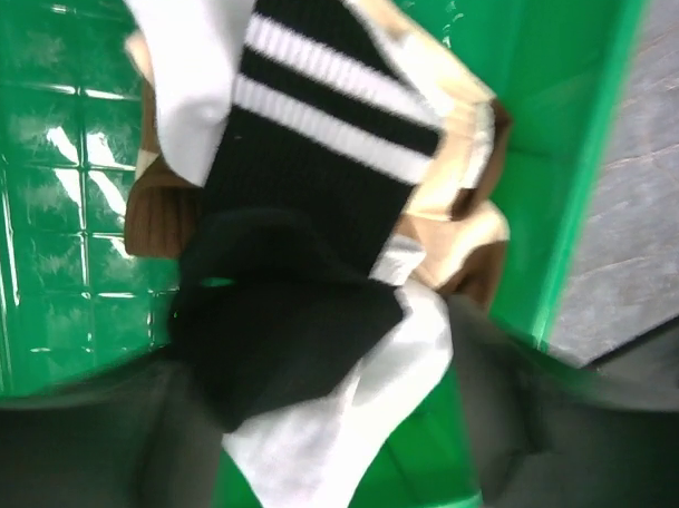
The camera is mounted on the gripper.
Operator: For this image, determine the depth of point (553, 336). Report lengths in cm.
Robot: 29.3 cm
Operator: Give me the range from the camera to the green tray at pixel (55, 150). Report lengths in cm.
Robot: 17.0 cm
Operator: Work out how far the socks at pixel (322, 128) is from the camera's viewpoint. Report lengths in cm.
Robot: 13.9 cm
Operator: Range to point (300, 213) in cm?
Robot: 14.6 cm
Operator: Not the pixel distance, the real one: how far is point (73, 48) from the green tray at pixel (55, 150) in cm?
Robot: 3.9 cm
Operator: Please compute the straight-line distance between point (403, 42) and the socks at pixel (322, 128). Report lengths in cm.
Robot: 6.2 cm
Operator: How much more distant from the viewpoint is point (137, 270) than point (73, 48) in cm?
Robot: 3.2 cm
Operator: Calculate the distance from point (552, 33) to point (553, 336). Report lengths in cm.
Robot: 19.4 cm
